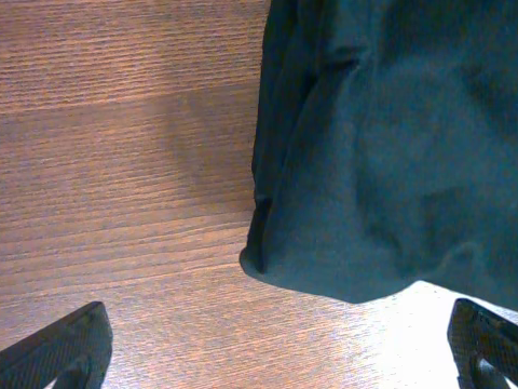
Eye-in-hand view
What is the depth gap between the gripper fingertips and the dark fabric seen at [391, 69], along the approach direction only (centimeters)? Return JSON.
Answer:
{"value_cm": 12.5}
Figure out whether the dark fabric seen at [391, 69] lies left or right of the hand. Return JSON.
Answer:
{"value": "right"}
